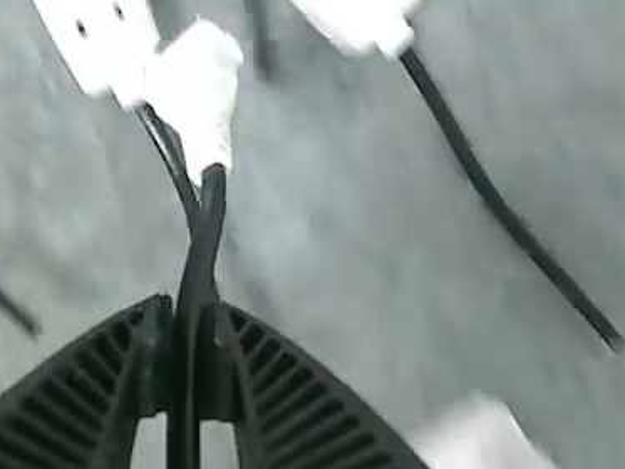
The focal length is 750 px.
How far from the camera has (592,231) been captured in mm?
280

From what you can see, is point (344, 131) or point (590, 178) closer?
point (344, 131)

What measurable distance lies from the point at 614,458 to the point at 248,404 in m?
0.23

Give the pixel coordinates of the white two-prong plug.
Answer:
(195, 84)

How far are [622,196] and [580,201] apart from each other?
0.02 m

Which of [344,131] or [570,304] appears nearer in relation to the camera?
[344,131]

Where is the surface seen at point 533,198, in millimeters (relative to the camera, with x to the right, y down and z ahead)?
(77, -13, 273)

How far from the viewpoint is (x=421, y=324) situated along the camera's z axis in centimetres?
26.9

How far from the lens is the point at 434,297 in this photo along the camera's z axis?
0.882 feet

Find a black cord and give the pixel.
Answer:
(193, 233)

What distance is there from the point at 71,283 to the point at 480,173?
0.14 metres

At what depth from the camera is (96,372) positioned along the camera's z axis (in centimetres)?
10.9

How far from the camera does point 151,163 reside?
0.791ft

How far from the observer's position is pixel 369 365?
0.875 feet

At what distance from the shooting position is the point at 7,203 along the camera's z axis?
0.23m

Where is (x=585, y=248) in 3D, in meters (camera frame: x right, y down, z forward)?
(0.097, 0.005, 0.280)

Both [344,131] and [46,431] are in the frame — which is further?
[344,131]

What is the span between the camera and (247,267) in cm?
25.3

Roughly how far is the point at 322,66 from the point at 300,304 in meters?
0.08
